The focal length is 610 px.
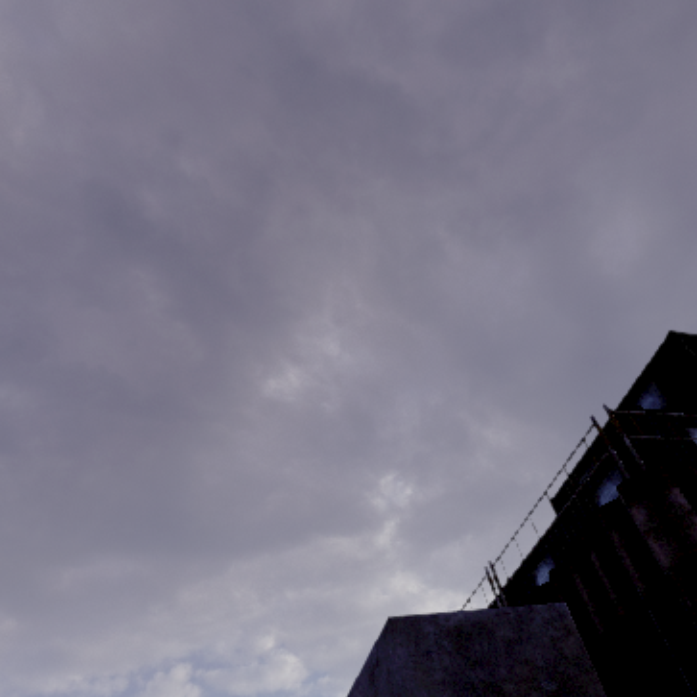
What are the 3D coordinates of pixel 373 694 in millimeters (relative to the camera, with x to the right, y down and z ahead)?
(72, 1046, 1743)

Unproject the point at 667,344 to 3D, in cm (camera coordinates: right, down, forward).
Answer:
(711, -12, 1322)

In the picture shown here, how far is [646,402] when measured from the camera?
535 inches

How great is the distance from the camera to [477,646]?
1.65 meters

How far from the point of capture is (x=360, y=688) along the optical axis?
187cm

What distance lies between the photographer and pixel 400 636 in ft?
5.34

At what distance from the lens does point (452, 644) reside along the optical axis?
164 centimetres

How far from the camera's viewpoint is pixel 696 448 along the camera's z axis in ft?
32.7

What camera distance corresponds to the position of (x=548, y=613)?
70.2 inches

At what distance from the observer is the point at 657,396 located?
13254mm

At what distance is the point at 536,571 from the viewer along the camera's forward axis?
42.2 ft

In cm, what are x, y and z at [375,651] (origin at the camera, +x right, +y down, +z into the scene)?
(8, 92, 176)
